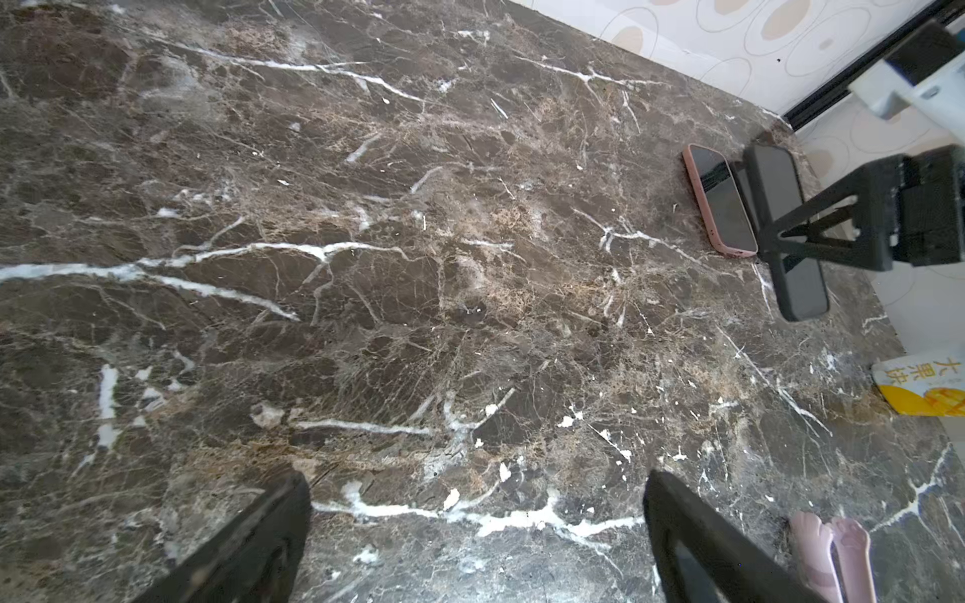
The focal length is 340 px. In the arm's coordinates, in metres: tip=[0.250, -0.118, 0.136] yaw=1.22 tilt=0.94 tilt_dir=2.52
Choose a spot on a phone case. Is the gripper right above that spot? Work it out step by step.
Phone case: pixel (718, 243)
Where the gripper would land: (400, 481)
Gap right in the picture ≈ 0.351 m
Gap up in the picture ≈ 0.232 m
Picture right, in the arm's axes = (cos(yaw), sin(yaw)) = (cos(1.22), sin(1.22)) = (0.344, 0.939)
Picture up, in the arm's axes = (-sin(yaw), cos(yaw)) = (-0.939, 0.344)
Move = gap right * picture right + gap up * picture up = 0.351 * (0.344, 0.939) + 0.232 * (-0.939, 0.344) = (-0.097, 0.409) m
Target = tip + move = (0.250, -0.118) + (-0.097, 0.409) = (0.153, 0.291) m
Distance to move = sqrt((-0.097)^2 + 0.409^2) = 0.420 m
Lined up (within 0.02 m)? 0.420 >= 0.02, so no
